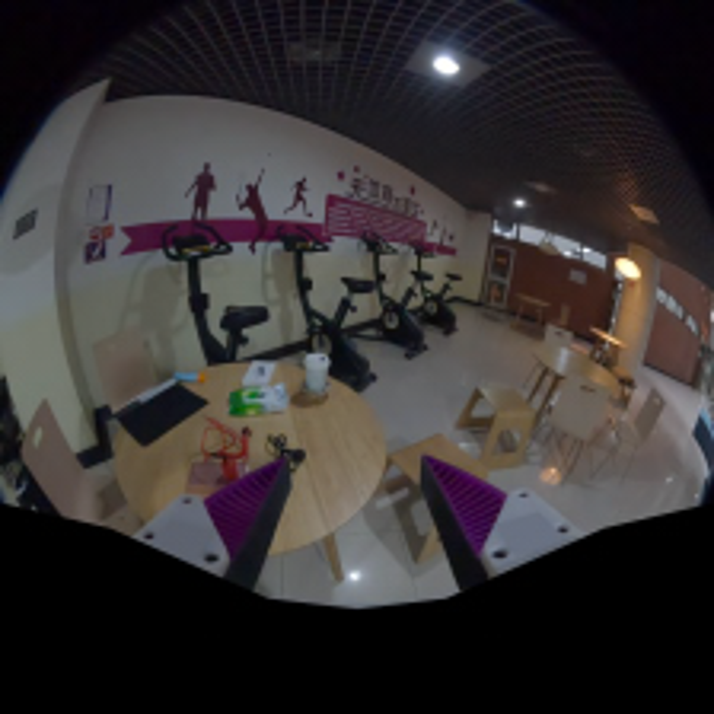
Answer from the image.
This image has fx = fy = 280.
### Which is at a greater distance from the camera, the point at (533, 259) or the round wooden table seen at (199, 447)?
the point at (533, 259)

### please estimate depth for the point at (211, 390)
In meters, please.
approximately 0.953 meters

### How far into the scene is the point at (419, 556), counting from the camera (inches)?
approximately 45.8 inches

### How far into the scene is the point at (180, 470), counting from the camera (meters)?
approximately 0.584 meters

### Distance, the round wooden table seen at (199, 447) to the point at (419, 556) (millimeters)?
approximately 1215 millimeters

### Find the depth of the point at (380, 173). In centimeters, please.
approximately 333.8 centimeters

